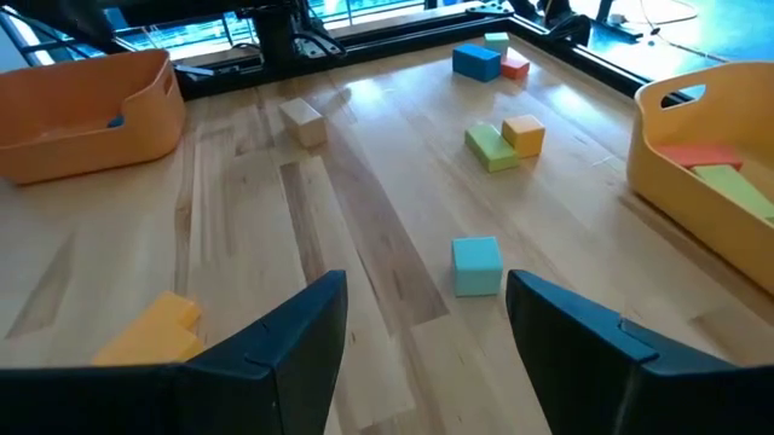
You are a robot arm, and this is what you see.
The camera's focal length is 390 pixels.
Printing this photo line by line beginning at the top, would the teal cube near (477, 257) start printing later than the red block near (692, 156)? Yes
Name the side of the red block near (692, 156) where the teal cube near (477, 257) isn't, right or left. Right
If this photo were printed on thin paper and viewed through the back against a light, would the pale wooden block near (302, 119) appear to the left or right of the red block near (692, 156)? Right
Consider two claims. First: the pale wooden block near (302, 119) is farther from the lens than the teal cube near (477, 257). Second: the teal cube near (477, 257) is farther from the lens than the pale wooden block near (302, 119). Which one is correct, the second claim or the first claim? The first claim
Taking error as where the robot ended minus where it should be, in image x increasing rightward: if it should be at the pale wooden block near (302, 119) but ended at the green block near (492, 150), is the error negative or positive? Positive
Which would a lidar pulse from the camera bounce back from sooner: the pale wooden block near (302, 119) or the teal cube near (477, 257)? The teal cube
